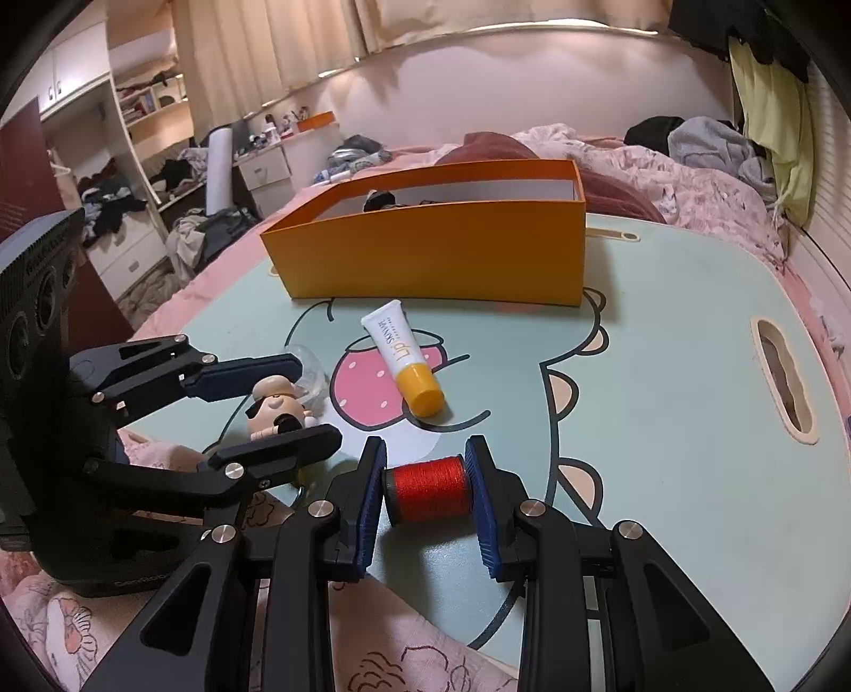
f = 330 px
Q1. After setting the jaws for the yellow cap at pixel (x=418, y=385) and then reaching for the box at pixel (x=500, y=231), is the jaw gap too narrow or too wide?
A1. too narrow

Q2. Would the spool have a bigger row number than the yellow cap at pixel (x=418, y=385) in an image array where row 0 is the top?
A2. yes

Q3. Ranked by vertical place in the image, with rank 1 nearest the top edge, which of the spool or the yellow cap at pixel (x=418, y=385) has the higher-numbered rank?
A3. the spool

